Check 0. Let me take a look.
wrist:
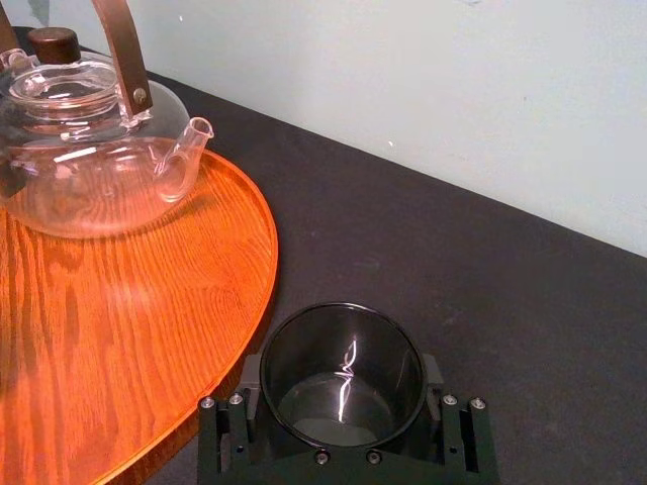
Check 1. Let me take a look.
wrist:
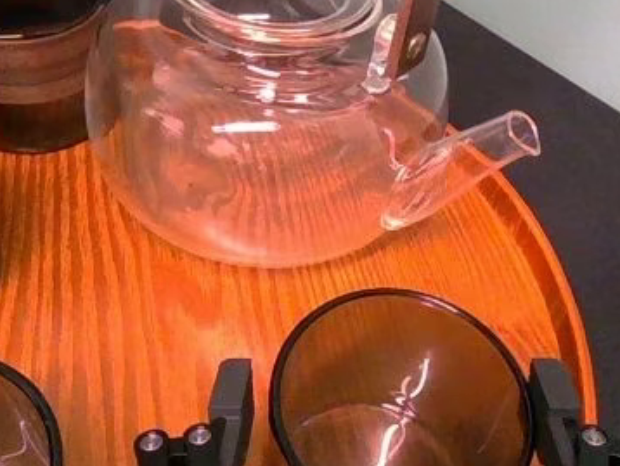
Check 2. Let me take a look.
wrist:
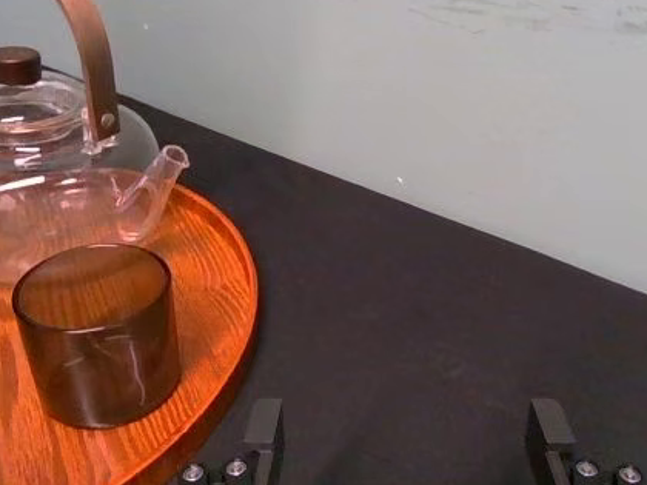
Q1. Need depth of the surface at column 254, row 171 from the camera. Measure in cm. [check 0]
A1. 37.2 cm

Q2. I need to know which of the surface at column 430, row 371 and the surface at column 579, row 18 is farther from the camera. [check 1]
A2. the surface at column 579, row 18

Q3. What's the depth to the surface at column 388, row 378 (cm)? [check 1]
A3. 20.8 cm

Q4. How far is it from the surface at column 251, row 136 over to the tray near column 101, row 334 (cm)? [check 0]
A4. 26.6 cm

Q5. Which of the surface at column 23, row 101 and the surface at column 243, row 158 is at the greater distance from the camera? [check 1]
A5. the surface at column 23, row 101

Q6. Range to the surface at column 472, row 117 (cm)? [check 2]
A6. 43.7 cm

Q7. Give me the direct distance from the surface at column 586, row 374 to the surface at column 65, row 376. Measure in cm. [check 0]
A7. 28.8 cm

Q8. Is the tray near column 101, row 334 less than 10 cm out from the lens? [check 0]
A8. no

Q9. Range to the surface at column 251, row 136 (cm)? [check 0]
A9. 42.7 cm

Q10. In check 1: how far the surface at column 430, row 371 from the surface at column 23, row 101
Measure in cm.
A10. 19.5 cm

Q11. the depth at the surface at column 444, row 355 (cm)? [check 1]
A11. 19.4 cm

